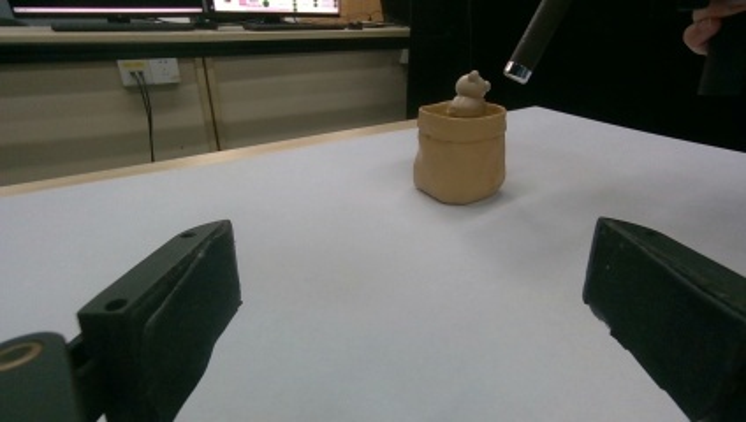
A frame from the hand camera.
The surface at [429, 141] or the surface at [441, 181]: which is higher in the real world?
the surface at [429, 141]

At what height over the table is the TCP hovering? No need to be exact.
10 cm

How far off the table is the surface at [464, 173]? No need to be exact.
3 cm

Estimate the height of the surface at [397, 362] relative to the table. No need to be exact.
0 cm

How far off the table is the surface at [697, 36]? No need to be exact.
14 cm

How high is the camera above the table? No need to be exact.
16 cm

